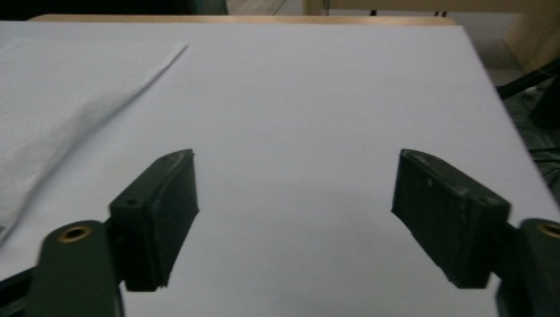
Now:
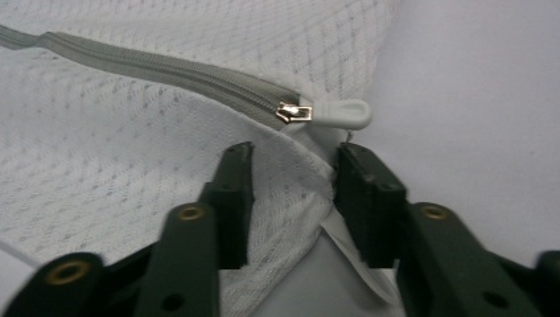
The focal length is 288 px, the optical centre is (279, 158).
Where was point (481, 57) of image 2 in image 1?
[272, 184]
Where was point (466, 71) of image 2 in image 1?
[258, 198]
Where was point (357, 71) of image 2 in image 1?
hidden
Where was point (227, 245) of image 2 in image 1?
on the gripper
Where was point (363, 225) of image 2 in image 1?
on the gripper
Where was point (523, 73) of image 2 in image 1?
[298, 193]
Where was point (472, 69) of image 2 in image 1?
[263, 195]
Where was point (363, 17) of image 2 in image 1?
hidden
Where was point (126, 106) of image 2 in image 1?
out of view
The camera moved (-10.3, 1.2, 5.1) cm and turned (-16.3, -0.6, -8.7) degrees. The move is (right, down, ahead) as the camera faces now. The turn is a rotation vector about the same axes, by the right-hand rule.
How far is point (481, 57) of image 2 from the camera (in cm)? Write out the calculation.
In image 1: (272, 184)
Lens distortion: small
With the camera's turn undone = (272, 184) rotated by (16.3, 0.6, 8.7) degrees = (277, 100)
Disparity in x = 277 - 481 = -204 px
Pixels from centre = 277 - 279 = -2 px
Depth = (focal length × move right - pixels from centre × move ahead) / disparity = (288 × (-10.3) - (-2) × 5.1) / (-204) = (-2966.4 - (-10.2)) / (-204) = -2956.2 / (-204) = 14.5 cm
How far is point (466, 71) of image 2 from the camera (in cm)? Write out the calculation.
In image 1: (258, 198)
Lens distortion: small
With the camera's turn undone = (258, 198) rotated by (16.3, 0.6, 8.7) degrees = (261, 112)
Disparity in x = 261 - 466 = -205 px
Pixels from centre = 261 - 279 = -18 px
Depth = (focal length × move right - pixels from centre × move ahead) / disparity = (288 × (-10.3) - (-18) × 5.1) / (-205) = (-2966.4 - (-91.8)) / (-205) = -2874.6 / (-205) = 14.0 cm
